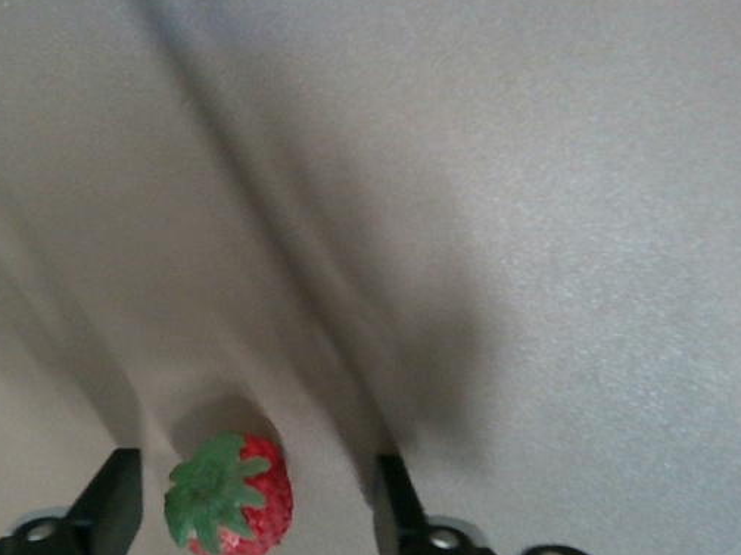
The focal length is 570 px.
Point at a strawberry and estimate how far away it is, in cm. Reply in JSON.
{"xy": [230, 498], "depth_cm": 13.2}
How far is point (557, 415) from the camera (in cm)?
13.3
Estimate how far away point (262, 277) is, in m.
0.137
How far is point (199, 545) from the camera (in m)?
0.135
